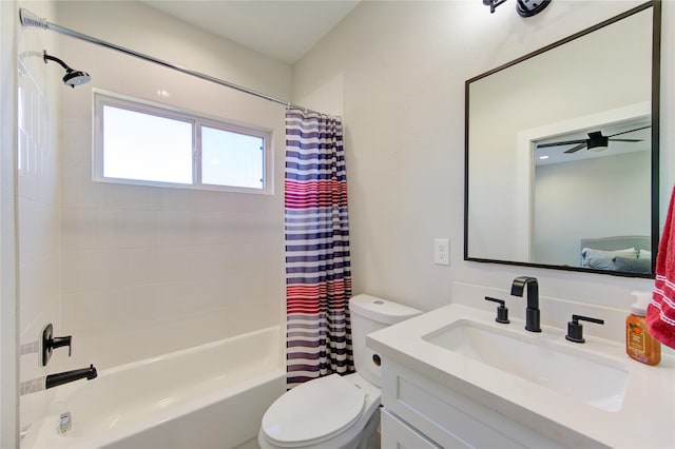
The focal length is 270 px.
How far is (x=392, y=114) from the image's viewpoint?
1.51 m

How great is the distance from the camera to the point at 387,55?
1.53 metres

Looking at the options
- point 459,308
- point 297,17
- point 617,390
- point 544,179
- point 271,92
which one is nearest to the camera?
point 617,390

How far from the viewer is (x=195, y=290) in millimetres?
1886

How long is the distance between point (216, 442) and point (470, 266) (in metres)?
1.47

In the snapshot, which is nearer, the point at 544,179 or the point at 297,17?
the point at 544,179

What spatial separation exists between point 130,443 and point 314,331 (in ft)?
2.98

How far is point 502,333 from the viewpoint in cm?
94

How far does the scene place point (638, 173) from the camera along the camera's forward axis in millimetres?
787

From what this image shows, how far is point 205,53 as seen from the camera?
1934 mm

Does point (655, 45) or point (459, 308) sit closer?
point (655, 45)

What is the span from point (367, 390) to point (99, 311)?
1597mm

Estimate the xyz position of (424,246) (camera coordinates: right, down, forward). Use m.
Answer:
(0.44, 0.11, 1.36)

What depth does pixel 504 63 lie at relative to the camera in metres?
1.06

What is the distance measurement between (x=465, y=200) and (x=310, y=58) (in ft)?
5.73

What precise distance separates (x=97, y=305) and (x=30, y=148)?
40.2 inches

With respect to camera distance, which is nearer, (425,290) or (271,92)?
(425,290)

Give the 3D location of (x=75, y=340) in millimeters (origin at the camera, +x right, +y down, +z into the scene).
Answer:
(-1476, 656, 1507)

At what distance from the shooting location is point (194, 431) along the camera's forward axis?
125cm

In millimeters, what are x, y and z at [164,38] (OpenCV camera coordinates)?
(-1151, -1235, 1775)

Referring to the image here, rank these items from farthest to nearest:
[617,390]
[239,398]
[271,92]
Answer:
1. [271,92]
2. [239,398]
3. [617,390]

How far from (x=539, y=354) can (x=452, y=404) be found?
40 cm

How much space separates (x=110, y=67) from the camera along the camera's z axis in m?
1.58
